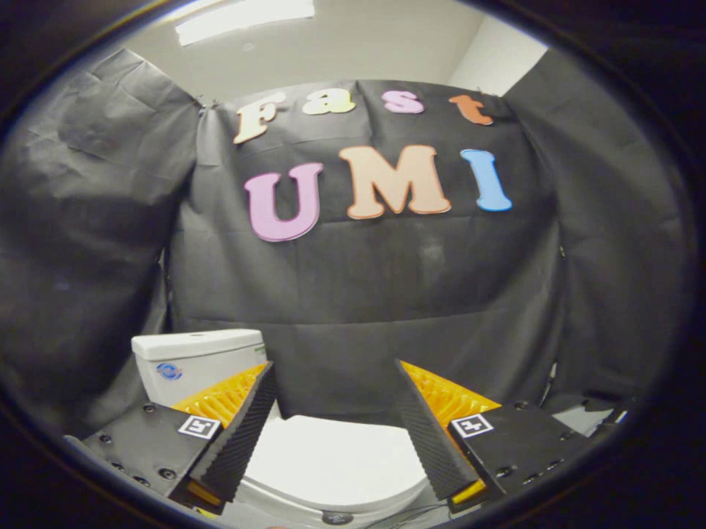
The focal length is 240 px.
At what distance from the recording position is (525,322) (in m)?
0.690

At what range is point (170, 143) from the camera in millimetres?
640

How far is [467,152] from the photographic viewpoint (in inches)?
29.97

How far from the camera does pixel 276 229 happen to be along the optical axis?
778 millimetres

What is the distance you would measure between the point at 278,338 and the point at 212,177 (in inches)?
30.53

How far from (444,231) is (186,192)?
3.305ft

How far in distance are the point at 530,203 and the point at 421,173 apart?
0.474 metres

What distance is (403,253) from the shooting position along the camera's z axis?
0.752m

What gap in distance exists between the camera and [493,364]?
68.1cm

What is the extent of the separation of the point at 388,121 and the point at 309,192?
18.63 inches

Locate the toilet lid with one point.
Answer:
(334, 459)

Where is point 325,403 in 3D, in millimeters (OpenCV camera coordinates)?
(-88, 552, 698)

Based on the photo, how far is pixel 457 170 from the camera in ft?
2.491

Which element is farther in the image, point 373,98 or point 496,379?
point 373,98

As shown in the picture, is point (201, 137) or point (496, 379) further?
point (201, 137)

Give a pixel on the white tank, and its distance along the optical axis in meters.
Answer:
[198,364], 0.363 meters

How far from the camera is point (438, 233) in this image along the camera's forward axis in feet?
2.463

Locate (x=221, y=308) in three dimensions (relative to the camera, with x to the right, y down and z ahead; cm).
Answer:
(-46.3, 17.5, 74.9)
